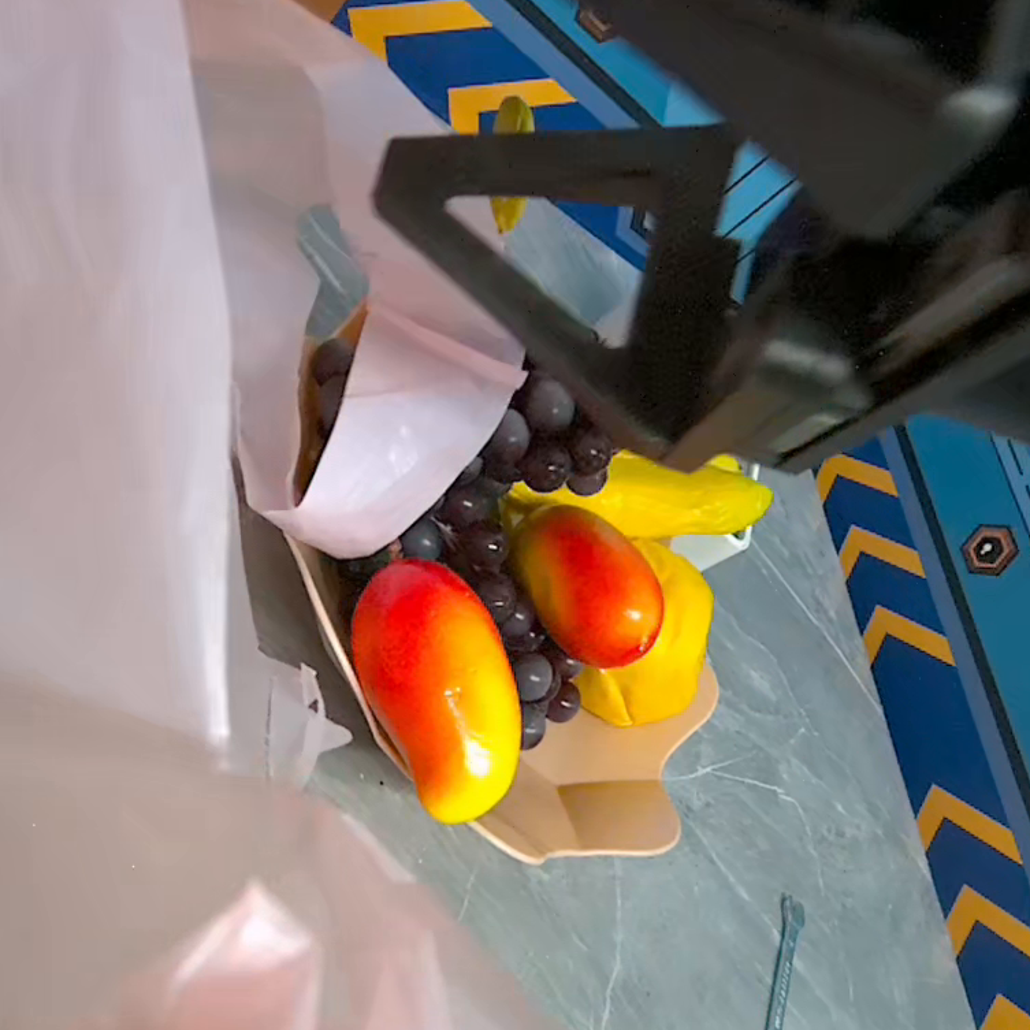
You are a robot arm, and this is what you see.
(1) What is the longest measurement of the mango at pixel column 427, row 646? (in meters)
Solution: Approximately 0.080 meters
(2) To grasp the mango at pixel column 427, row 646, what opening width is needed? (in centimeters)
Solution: Approximately 4.5 centimeters
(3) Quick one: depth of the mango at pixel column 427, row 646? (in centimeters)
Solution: Approximately 29.4 centimeters
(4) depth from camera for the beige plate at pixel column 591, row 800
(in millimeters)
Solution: Approximately 404 millimeters
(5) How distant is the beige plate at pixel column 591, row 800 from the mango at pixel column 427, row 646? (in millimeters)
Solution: Approximately 143 millimeters
